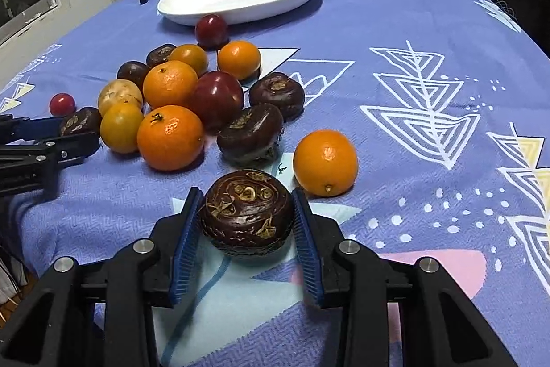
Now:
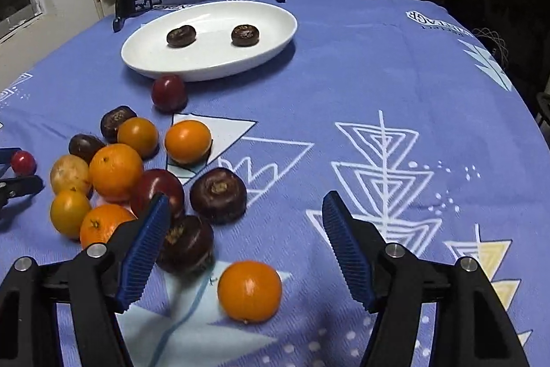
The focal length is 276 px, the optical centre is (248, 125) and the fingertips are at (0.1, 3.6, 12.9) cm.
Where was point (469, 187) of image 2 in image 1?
[496, 95]
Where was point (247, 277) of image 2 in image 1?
[325, 143]
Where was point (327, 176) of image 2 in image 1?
[372, 83]
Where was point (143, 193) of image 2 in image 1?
[205, 93]
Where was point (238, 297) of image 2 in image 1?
[319, 159]
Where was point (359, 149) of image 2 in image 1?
[395, 65]
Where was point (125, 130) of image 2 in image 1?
[175, 55]
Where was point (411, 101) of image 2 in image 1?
[432, 34]
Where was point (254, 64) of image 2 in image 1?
[288, 7]
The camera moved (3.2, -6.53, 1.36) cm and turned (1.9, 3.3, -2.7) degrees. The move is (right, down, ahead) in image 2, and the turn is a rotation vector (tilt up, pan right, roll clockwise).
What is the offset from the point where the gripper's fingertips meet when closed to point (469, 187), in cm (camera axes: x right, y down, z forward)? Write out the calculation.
Match in image 1: (496, 95)
Lens distortion: too large to triangulate
Depth ≈ 17.7 cm
Right of the camera ≈ 19.1 cm
Down from the camera ≈ 5.4 cm
From the fingertips = (right, down, depth) - fingertips = (19.1, 5.4, 17.7) - (0.1, 3.6, 12.9) = (19.0, 1.8, 4.8) cm
Between the fingers? no
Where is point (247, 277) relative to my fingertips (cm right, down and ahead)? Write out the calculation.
Match in image 1: (325, 143)
Lens distortion: too large to triangulate
Depth ≈ 12.8 cm
Right of the camera ≈ 0.0 cm
Down from the camera ≈ 7.9 cm
From the fingertips = (right, down, depth) - fingertips = (0.0, 7.9, 12.8) - (0.1, 3.6, 12.9) = (-0.1, 4.3, -0.1) cm
Between the fingers? no
